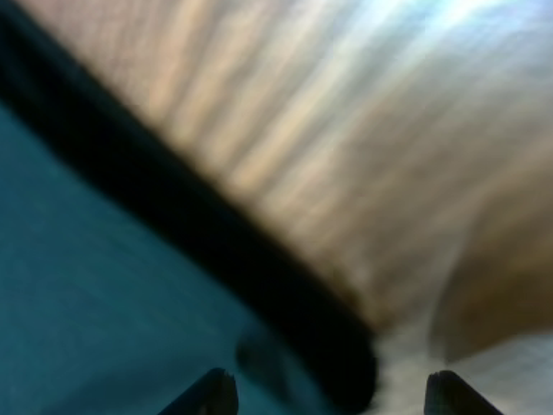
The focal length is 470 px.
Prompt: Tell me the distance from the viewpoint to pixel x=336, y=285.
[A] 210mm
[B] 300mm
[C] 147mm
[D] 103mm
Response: [D]

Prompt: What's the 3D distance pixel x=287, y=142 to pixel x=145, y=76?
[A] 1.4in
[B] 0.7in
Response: [A]

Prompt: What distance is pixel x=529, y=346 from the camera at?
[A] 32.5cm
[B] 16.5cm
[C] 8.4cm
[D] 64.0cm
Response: [C]

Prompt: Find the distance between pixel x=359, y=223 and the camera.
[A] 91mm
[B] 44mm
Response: [A]

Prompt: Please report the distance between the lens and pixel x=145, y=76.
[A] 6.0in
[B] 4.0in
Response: [B]

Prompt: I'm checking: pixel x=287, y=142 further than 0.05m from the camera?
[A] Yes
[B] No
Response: [A]

